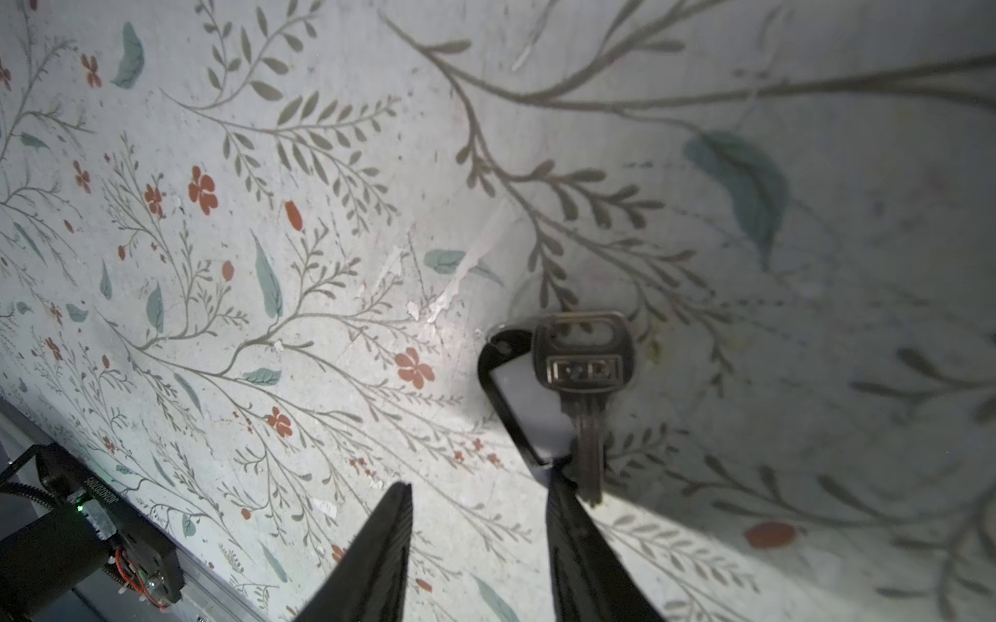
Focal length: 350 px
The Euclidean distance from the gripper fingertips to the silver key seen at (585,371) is 4 centimetres.
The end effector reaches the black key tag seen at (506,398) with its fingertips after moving 1 centimetre right, 2 centimetres up and 2 centimetres forward.
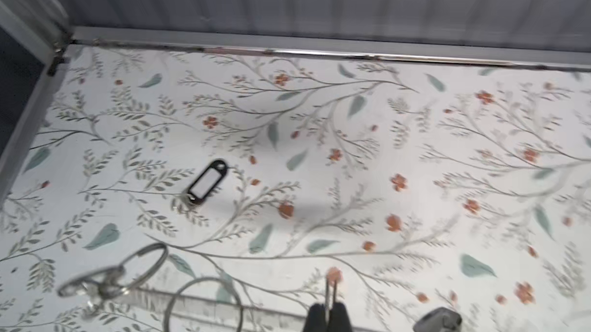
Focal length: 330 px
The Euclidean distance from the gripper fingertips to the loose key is 27 centimetres.
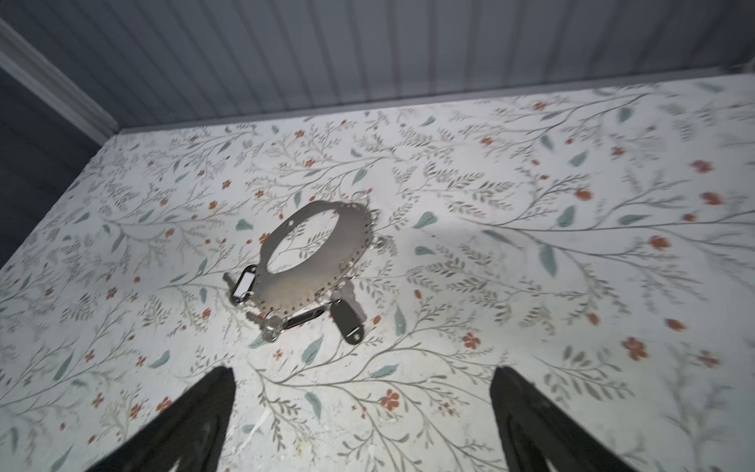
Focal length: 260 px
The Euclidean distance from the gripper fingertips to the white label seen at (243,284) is 28 centimetres.
